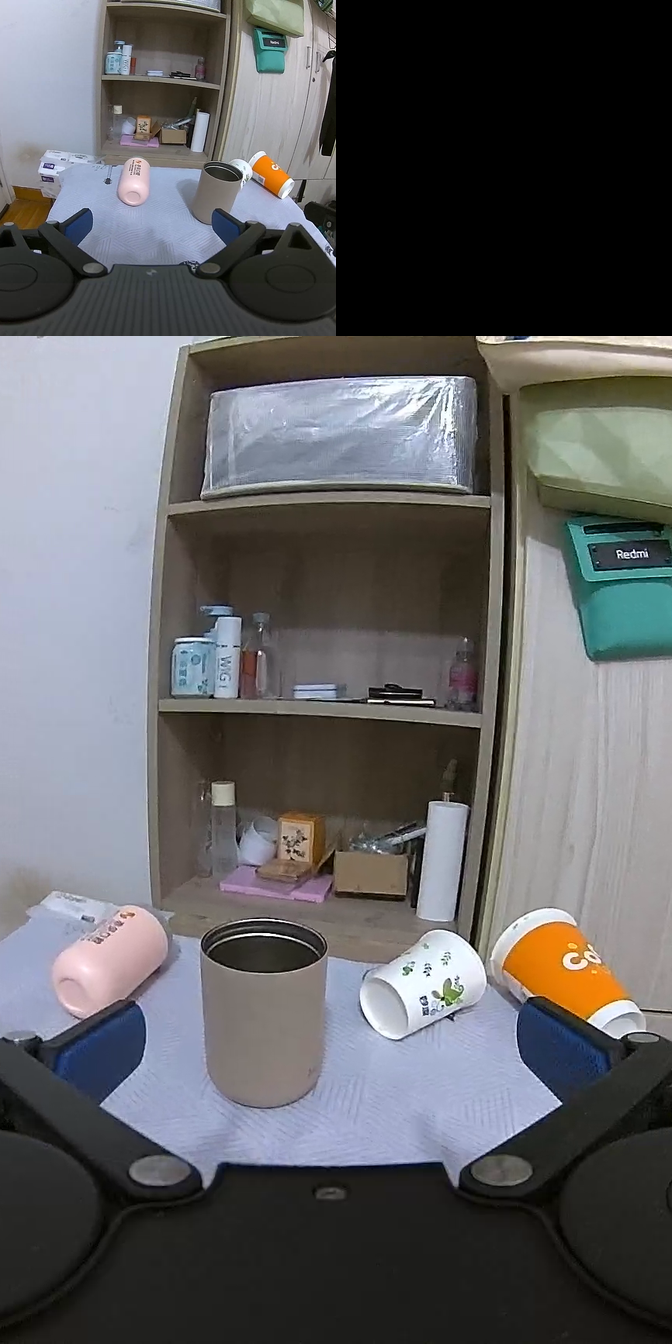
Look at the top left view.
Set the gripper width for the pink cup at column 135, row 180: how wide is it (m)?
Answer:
0.060
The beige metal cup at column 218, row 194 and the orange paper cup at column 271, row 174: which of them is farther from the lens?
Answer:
orange paper cup
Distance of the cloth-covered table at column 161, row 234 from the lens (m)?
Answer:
0.324
